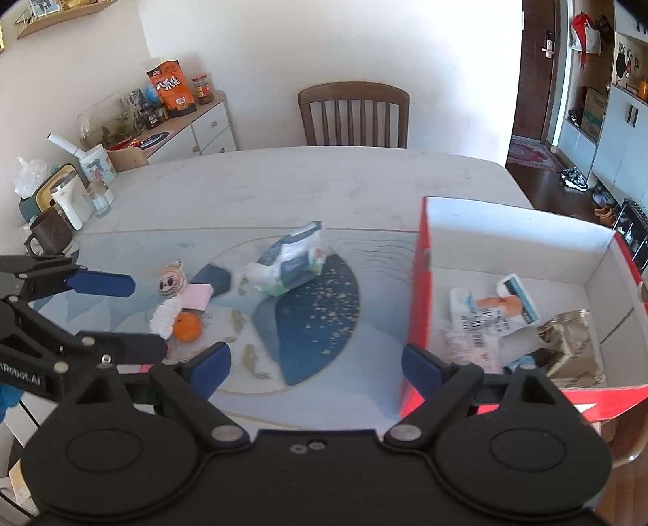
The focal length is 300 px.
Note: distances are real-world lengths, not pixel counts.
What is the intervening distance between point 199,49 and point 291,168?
99.7cm

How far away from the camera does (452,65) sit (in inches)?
35.08

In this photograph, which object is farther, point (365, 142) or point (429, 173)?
point (365, 142)

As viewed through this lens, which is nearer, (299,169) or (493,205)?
(493,205)

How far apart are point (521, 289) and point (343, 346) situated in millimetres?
227

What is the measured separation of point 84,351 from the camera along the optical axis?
117mm

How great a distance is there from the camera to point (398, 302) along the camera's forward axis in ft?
1.15

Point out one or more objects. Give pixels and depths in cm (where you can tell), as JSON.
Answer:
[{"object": "mug", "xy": [50, 232]}, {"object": "pink block", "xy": [196, 295], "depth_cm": 38.5}, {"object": "small doll", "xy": [170, 283], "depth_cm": 38.5}, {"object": "wooden chair", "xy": [352, 113], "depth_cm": 112.3}, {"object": "foil bag", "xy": [567, 340], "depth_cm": 23.0}, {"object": "blue mat", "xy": [316, 319], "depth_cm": 35.1}]

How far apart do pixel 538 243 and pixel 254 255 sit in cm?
39.2

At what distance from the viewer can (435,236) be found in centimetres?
34.2

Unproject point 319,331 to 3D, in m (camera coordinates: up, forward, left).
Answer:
(-0.062, 0.340, -0.002)

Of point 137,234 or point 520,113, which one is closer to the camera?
point 137,234

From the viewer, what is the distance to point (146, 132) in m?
0.99

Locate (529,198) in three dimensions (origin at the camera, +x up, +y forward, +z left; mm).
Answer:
(550, 1690, -1495)

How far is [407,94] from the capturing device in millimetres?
941

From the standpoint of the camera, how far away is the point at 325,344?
1.074 ft

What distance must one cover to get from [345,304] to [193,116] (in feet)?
3.55

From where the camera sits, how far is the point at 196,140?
1030 millimetres
